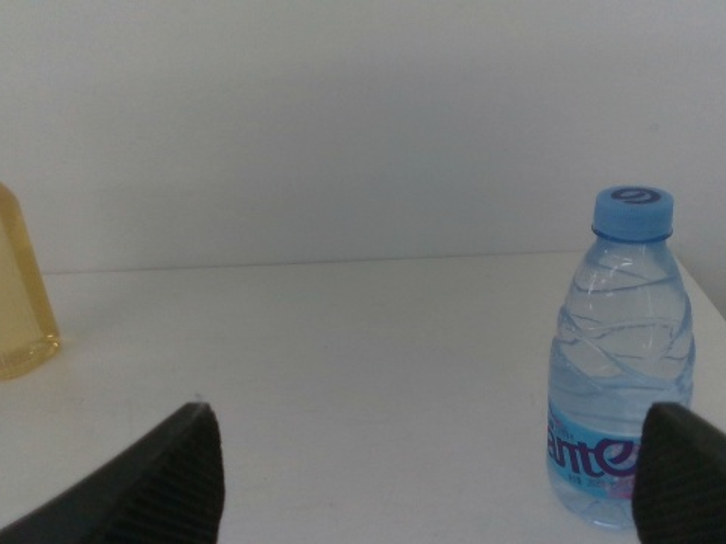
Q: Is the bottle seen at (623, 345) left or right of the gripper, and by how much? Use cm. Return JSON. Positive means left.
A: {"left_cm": -9.0}
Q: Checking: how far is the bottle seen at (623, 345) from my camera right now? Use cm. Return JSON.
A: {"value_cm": 28.9}
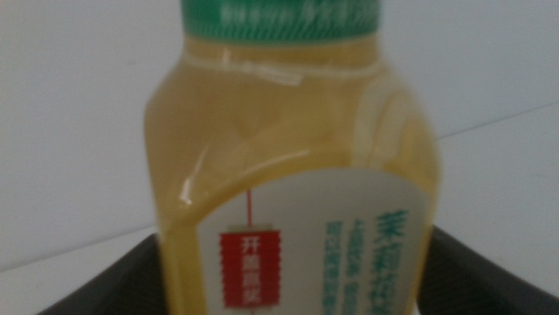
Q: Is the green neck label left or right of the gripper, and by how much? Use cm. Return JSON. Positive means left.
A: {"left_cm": 2.4}
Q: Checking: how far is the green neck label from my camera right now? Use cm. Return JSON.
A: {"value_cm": 27.0}
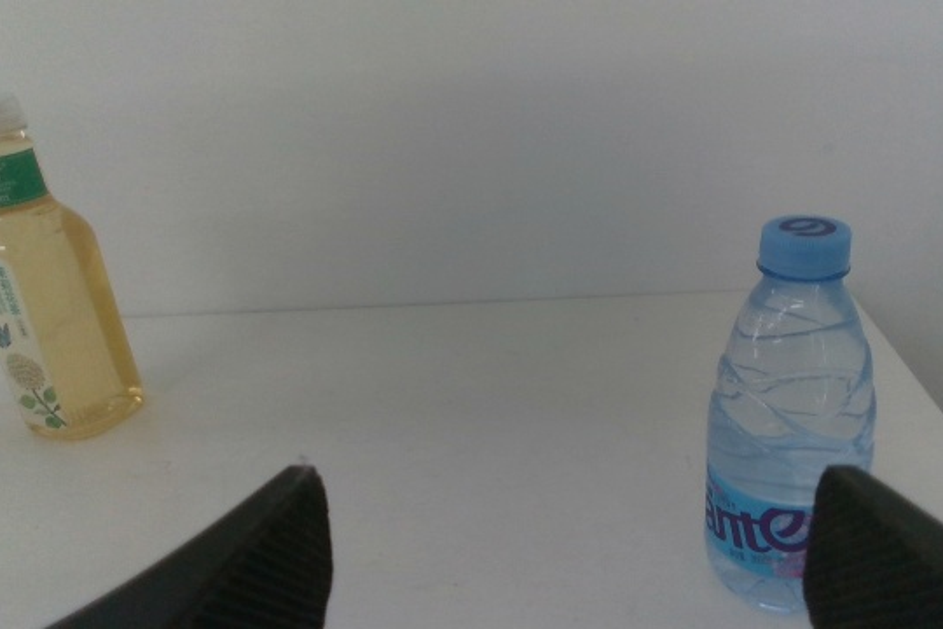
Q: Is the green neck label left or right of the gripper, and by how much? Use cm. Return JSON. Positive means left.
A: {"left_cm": 29.7}
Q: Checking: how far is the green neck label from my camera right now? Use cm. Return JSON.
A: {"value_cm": 43.9}
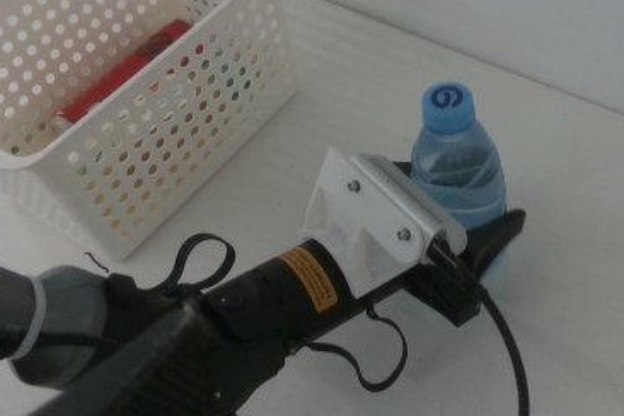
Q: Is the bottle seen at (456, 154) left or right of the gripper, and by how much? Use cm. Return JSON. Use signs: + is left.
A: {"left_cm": -2.3}
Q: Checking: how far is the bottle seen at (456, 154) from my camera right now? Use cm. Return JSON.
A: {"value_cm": 45.5}
